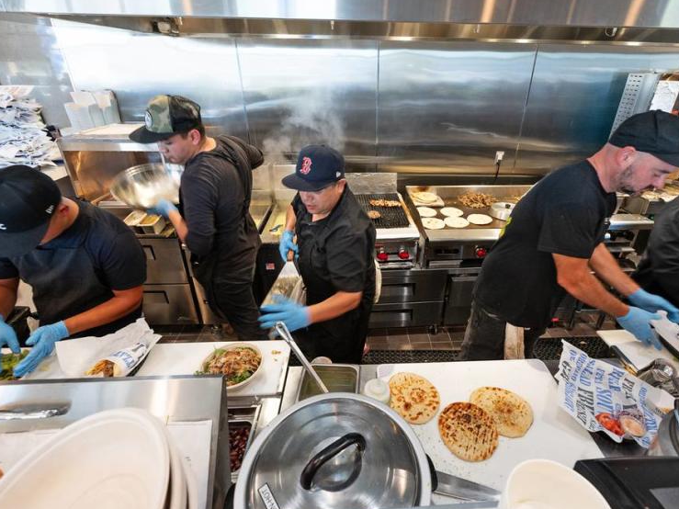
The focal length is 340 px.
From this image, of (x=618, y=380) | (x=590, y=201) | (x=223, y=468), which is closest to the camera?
(x=223, y=468)

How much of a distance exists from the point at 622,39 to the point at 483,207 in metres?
2.26

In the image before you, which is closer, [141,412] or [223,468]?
[141,412]

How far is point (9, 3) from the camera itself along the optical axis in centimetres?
108

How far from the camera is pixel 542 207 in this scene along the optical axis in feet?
5.90

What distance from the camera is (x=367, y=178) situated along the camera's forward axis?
4060mm

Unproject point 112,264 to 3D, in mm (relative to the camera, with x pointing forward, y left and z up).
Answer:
(1947, 1185, -50)

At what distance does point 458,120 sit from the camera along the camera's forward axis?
3.84m

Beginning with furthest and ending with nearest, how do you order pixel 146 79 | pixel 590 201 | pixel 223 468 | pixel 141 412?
pixel 146 79 → pixel 590 201 → pixel 223 468 → pixel 141 412

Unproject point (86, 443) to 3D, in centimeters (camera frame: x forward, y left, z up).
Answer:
(56, 38, -29)

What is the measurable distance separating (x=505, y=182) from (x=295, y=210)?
300 centimetres

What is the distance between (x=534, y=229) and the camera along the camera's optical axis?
1907mm

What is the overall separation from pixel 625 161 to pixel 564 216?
0.39m

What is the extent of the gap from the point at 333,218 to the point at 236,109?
105 inches

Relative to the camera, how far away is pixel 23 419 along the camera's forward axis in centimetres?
99

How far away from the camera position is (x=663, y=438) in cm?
92

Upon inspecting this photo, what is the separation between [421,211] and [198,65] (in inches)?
110

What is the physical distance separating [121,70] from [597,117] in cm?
529

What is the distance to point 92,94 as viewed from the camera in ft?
12.0

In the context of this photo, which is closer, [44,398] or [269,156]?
[44,398]

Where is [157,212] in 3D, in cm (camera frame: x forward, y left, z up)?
(325, 160, 38)

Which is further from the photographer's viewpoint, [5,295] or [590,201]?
[5,295]

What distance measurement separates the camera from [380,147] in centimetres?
403
